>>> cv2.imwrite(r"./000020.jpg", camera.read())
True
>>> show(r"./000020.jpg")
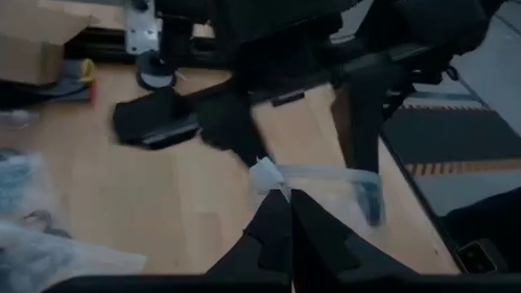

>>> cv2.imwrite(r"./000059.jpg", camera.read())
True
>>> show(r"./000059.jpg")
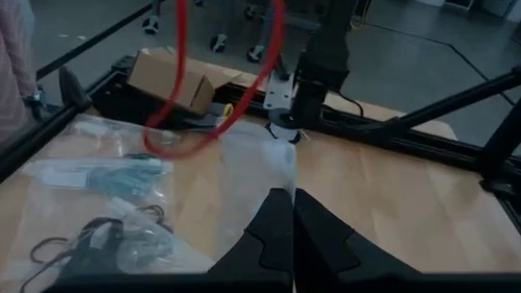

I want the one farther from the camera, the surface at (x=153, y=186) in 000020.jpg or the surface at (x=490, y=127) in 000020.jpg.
the surface at (x=490, y=127) in 000020.jpg
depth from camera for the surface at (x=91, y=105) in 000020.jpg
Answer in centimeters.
49.4 cm
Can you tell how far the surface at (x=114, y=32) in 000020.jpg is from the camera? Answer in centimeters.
59.1 cm
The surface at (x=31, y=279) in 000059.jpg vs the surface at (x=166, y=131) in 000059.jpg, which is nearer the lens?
the surface at (x=31, y=279) in 000059.jpg
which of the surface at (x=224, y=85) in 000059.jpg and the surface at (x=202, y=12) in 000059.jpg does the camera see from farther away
the surface at (x=202, y=12) in 000059.jpg
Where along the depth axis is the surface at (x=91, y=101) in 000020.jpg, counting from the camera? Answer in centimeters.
49.8 cm
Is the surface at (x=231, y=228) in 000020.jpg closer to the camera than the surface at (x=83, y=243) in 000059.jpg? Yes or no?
no
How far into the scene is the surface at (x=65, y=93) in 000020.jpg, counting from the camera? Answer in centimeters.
47.3 cm
